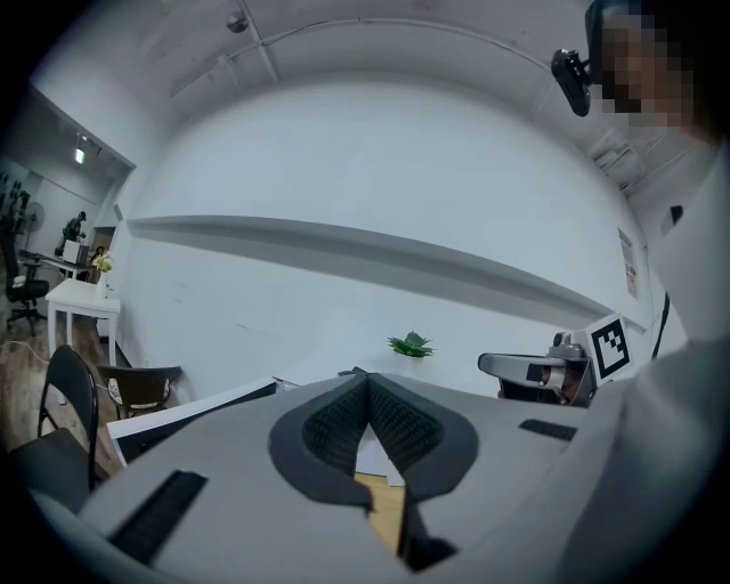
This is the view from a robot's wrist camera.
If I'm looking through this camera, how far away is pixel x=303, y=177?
About 64.8 centimetres
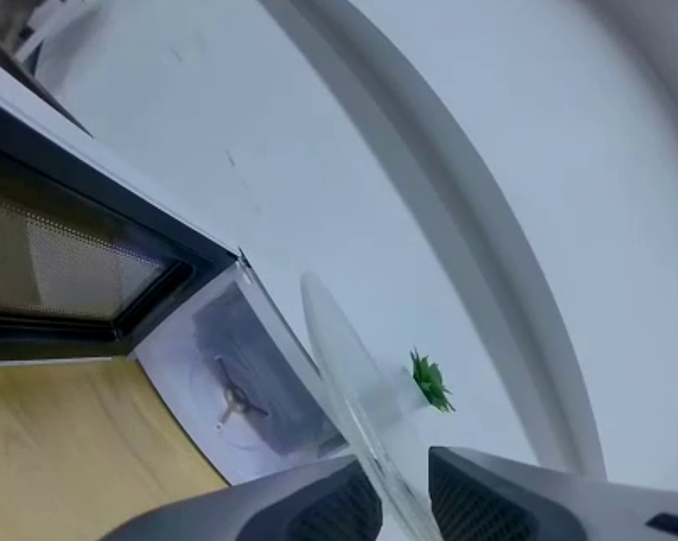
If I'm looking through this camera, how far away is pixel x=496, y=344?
About 58.6 centimetres
